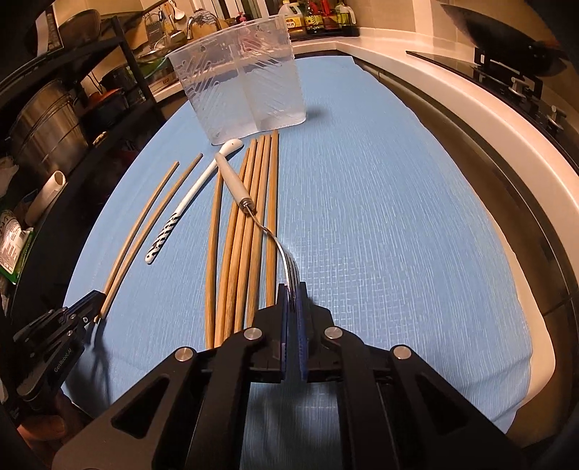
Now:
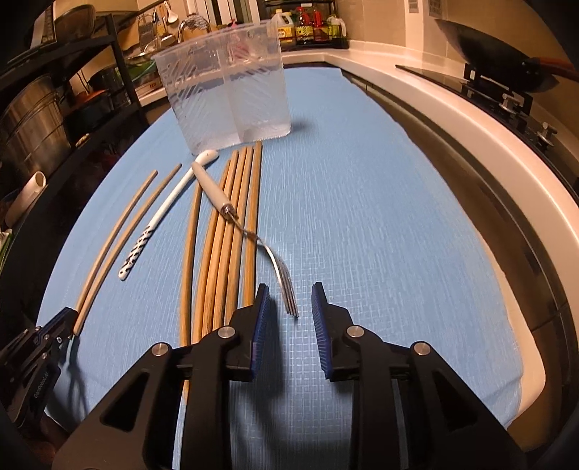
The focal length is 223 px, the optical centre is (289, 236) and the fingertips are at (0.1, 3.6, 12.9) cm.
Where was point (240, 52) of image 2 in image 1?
[251, 44]
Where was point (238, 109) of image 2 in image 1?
[253, 100]
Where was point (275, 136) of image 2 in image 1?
[291, 124]
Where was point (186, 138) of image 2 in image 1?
[205, 129]
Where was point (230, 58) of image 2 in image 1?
[242, 50]
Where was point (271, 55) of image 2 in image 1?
[282, 46]
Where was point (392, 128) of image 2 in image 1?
[404, 112]
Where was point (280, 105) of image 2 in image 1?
[294, 94]
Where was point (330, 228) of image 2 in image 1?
[345, 206]
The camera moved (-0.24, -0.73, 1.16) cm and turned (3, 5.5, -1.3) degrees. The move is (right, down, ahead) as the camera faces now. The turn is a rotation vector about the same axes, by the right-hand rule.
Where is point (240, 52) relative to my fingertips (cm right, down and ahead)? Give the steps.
Match in image 1: (251, 44)
Lens distortion: too large to triangulate
Depth by eye ≈ 17.6 cm
Right of the camera ≈ -5.4 cm
Down from the camera ≈ -20.2 cm
Offset = (right, down, depth) - fingertips = (-5.4, -20.2, 17.6) - (0.1, 3.6, 12.9) = (-5.5, -23.8, 4.7) cm
Is that point where the fingertips would close? no
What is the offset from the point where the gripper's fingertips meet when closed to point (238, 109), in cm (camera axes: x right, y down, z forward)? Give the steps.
Match in image 1: (253, 100)
Lens distortion: too large to triangulate
Depth by eye ≈ 23.4 cm
Right of the camera ≈ -6.2 cm
Down from the camera ≈ -15.5 cm
Offset = (right, down, depth) - fingertips = (-6.2, -15.5, 23.4) - (0.1, 3.6, 12.9) = (-6.3, -19.1, 10.5) cm
Is that point where the fingertips would close? no
